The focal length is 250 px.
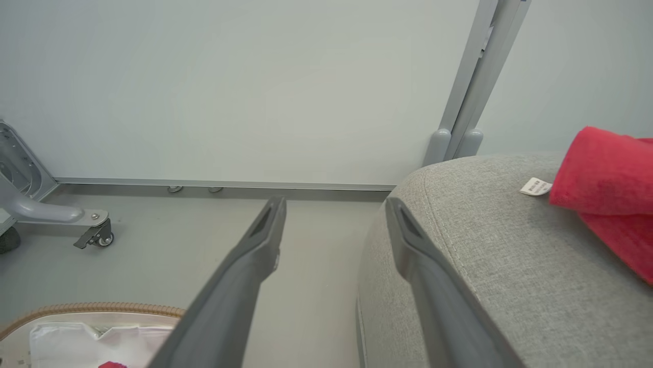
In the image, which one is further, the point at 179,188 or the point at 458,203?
the point at 179,188

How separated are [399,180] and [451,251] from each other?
42.7 cm

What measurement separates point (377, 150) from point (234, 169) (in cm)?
33.4

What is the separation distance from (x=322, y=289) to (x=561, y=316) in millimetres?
405

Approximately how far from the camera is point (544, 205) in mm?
192

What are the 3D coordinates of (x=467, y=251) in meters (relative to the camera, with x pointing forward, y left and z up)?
(0.184, -0.105, -0.050)

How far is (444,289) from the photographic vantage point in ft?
0.219

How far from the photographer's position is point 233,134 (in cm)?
52.6

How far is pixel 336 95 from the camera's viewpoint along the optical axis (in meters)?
0.472

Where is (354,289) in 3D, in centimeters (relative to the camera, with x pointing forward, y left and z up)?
(49.3, -5.5, -20.8)

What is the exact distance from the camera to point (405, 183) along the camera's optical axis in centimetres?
28.5

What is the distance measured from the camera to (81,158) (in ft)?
1.857

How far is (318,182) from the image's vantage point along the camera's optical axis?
2.004 feet

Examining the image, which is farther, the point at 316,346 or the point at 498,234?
the point at 316,346

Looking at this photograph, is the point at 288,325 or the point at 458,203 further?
the point at 288,325

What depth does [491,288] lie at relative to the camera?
161mm

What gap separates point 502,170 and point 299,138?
0.382 m
